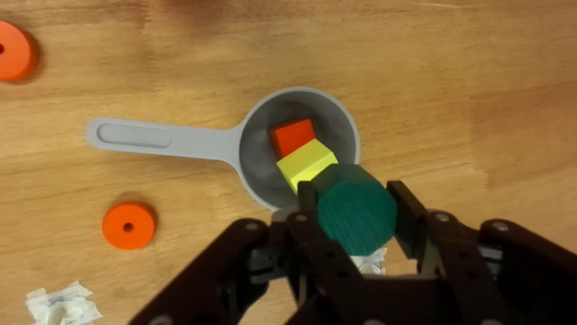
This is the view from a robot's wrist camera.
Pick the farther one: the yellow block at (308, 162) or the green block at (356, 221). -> The yellow block is farther.
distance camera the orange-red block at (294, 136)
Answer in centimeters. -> About 24 cm from the camera.
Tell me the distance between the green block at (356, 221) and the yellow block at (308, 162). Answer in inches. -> About 3 in apart.
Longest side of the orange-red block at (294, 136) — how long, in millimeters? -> It comes to about 31 mm.
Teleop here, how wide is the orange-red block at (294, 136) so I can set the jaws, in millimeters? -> Somewhere near 20 mm.
